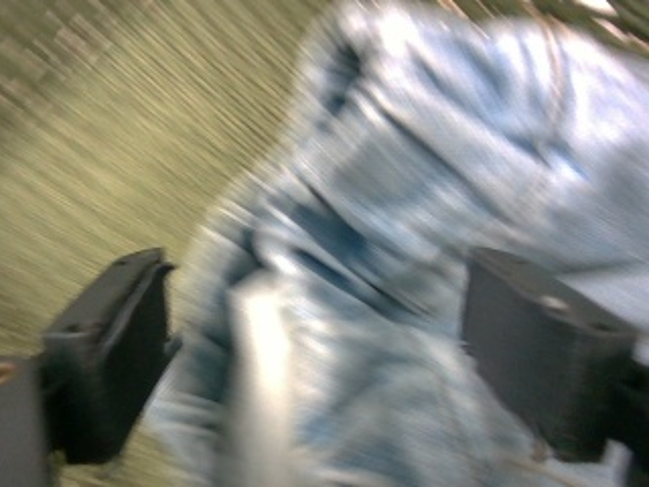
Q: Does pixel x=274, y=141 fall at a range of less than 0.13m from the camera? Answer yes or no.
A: no
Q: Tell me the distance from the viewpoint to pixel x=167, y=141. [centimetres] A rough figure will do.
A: 25cm
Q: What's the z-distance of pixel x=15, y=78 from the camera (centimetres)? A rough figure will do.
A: 26cm
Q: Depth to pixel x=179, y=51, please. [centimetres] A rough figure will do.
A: 26cm
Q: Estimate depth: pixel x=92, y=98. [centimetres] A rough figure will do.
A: 26cm
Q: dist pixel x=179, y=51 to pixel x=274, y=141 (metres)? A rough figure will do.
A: 0.09m
